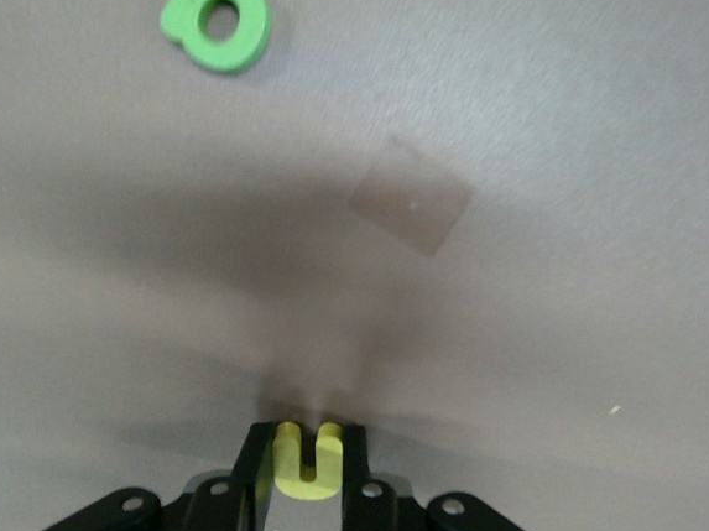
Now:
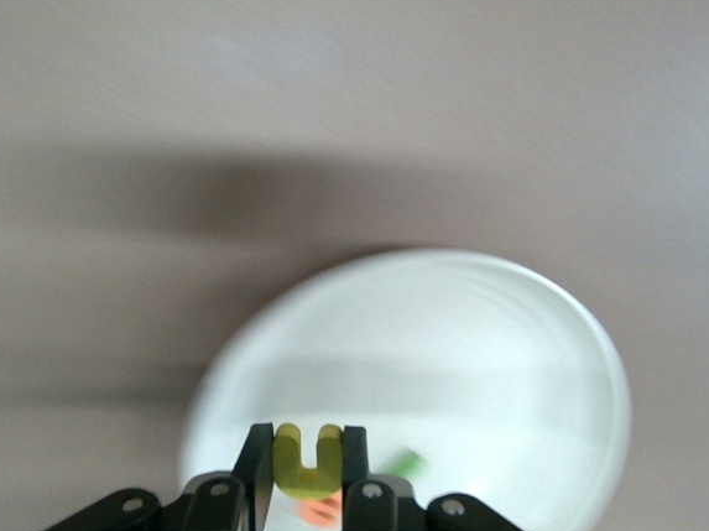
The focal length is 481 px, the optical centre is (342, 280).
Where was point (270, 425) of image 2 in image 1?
on the gripper
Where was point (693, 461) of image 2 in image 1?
out of view
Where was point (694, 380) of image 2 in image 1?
out of view
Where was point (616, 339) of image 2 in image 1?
out of view
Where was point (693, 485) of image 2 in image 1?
out of view
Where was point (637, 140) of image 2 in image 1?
out of view
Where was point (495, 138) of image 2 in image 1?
out of view
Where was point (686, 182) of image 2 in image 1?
out of view
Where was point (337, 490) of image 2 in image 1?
moved
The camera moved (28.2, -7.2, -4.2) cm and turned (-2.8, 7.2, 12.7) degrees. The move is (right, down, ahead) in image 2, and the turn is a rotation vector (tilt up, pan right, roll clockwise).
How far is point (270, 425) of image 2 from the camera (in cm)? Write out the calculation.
In image 1: it moves with the camera, so can't triangulate
Depth by eye ≈ 15.8 cm
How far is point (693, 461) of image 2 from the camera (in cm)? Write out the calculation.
In image 1: out of view, so can't triangulate
Depth by eye ≈ 26.8 cm
